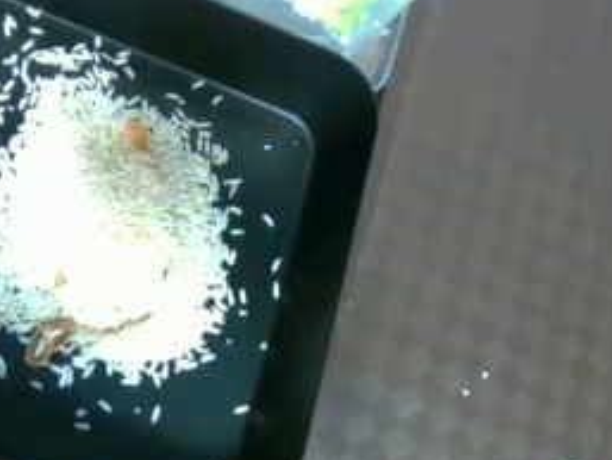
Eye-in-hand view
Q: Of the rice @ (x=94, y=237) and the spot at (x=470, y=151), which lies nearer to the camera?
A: Pretty sure it's the rice @ (x=94, y=237).
